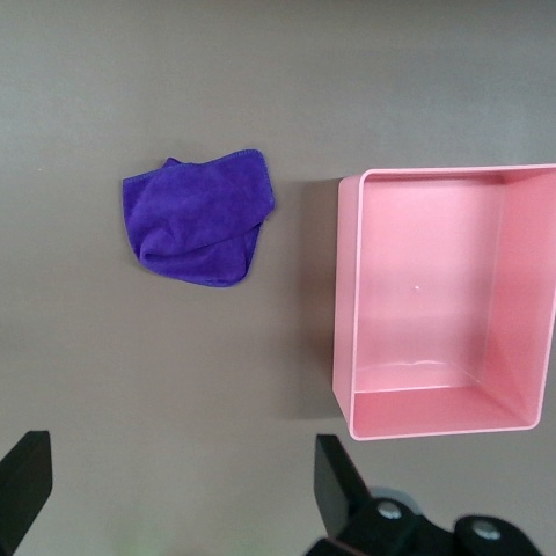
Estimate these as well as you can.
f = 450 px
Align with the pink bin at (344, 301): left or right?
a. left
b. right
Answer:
b. right
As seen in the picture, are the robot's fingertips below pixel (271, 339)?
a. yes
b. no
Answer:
a. yes
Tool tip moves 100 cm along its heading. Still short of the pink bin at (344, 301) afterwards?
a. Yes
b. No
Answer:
b. No
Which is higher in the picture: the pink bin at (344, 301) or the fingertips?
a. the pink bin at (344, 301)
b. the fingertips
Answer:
a. the pink bin at (344, 301)
